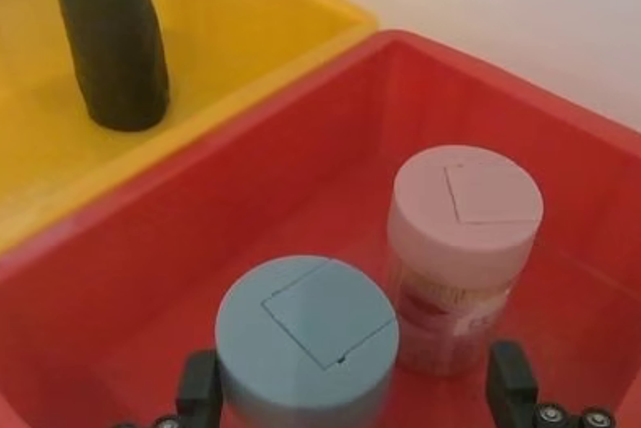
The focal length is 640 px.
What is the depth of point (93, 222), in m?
0.218
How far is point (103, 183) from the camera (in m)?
0.231
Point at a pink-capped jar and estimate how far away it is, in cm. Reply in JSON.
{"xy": [464, 251], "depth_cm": 19.9}
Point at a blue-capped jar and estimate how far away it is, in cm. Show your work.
Pixel: (303, 355)
Opposite edges: (216, 327), (385, 395)
Size in the image = √((385 − 216)² + (395 − 327)²) = 182 px
Real size ≈ 4.8 cm
Depth = focal length × real size / size in the image = 640 × 4.8 / 182 = 16.9 cm
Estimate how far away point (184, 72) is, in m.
0.393
